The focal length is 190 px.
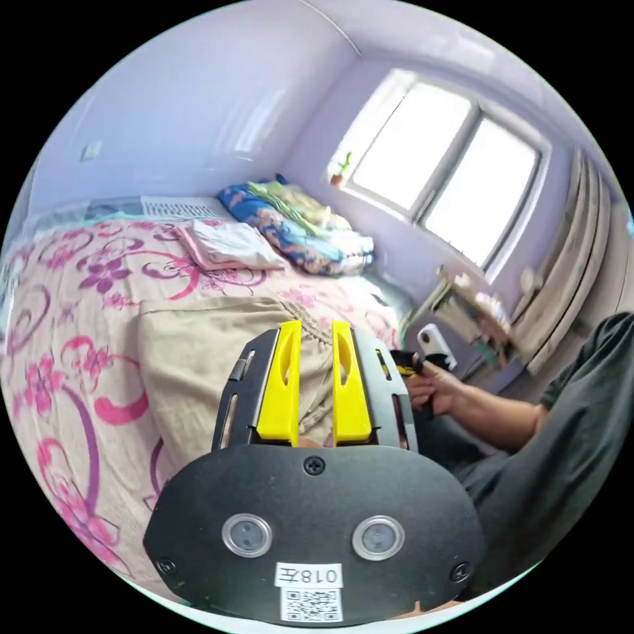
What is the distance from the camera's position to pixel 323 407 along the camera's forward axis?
0.39 meters

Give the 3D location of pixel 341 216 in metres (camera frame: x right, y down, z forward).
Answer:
(0.209, -0.966, 1.530)

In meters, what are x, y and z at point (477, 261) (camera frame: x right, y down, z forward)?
(1.476, -0.562, 1.300)

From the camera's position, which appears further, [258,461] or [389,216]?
[389,216]

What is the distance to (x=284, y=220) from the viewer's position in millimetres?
1058

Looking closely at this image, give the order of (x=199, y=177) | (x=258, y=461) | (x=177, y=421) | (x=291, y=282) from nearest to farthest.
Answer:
(x=258, y=461) → (x=177, y=421) → (x=291, y=282) → (x=199, y=177)

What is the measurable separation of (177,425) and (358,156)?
2180 millimetres

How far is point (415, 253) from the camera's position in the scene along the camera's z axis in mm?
1367

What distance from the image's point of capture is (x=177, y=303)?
0.42 m

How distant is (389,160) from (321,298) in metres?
1.58

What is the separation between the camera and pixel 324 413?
0.38m

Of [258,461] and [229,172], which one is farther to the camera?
[229,172]

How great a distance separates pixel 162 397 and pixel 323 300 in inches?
27.02

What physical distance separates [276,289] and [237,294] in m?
0.18

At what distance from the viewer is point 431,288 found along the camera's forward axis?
1.38 metres

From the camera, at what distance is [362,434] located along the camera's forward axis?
6.1cm

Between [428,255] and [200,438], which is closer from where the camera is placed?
[200,438]

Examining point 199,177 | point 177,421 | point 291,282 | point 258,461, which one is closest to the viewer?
point 258,461

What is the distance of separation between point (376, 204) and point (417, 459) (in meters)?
1.78

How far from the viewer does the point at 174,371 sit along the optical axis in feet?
0.92

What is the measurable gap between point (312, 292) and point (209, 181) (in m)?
1.57

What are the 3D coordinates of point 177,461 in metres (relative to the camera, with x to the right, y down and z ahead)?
(-0.203, 0.200, 0.172)

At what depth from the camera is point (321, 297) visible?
0.82m
